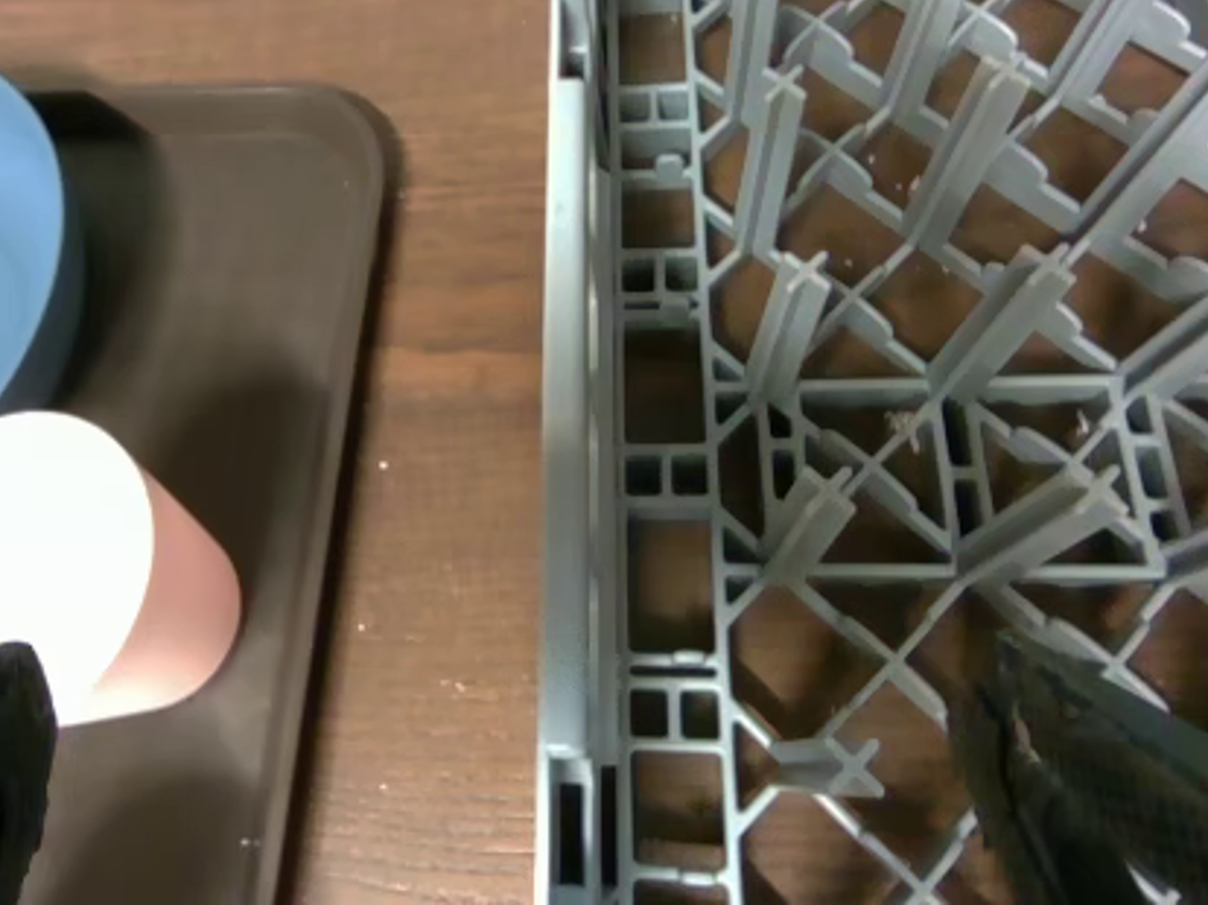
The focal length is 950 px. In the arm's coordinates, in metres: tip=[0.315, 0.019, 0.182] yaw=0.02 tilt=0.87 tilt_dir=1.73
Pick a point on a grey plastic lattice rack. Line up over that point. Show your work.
Grey plastic lattice rack: at (981, 354)
Where the gripper would land: (566, 762)
Offset right in the image ≈ 0.108 m
Offset up in the image ≈ 0.103 m
Image right, in the arm's axes = (cos(yaw), sin(yaw)) = (cos(0.02), sin(0.02)) = (1.000, 0.020)
Image up, in the arm's axes = (-sin(yaw), cos(yaw)) = (-0.020, 1.000)
Move = offset right × image right + offset up × image up = 0.108 × (1.000, 0.020) + 0.103 × (-0.020, 1.000) = (0.106, 0.105) m
Goal = tip + move = (0.315, 0.019) + (0.106, 0.105) = (0.421, 0.124) m
Length of the move = √(0.106² + 0.105²) = 0.149 m
Lined up before moving (within 0.02 m)? 0.149 ≥ 0.02, so no
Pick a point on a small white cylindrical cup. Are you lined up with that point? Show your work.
Small white cylindrical cup: at (36, 550)
Where the gripper would land: (566, 762)
Offset right in the image ≈ -0.126 m
Offset up in the image ≈ 0.047 m
Image right, in the arm's axes = (cos(yaw), sin(yaw)) = (cos(0.02), sin(0.02)) = (1.000, 0.020)
Image up, in the arm's axes = (-sin(yaw), cos(yaw)) = (-0.020, 1.000)
Move = offset right × image right + offset up × image up = -0.126 × (1.000, 0.020) + 0.047 × (-0.020, 1.000) = (-0.127, 0.044) m
Goal = tip + move = (0.315, 0.019) + (-0.127, 0.044) = (0.188, 0.063) m
Length of the move = √((-0.127)² + 0.044²) = 0.134 m
Lined up (within 0.02 m)? 0.134 ≥ 0.02, so no
